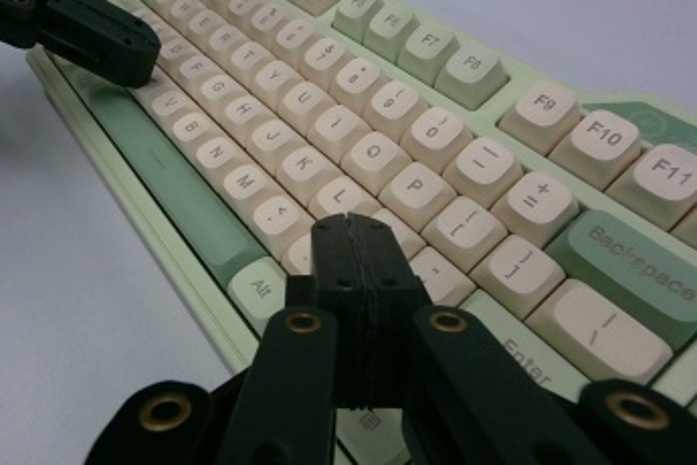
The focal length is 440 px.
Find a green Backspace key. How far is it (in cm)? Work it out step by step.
Location: (633, 261)
Opposite edges: (616, 301), (658, 244)
Span in the image = √((658 − 616)² + (301 − 244)²) = 71 px
Actual span ≈ 1.8 cm
Distance from the camera = focal length × actual span / span in the image = 440 × 1.8 / 71 = 11.2 cm
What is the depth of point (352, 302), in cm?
7.0
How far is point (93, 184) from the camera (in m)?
0.205
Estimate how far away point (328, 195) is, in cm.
14.1
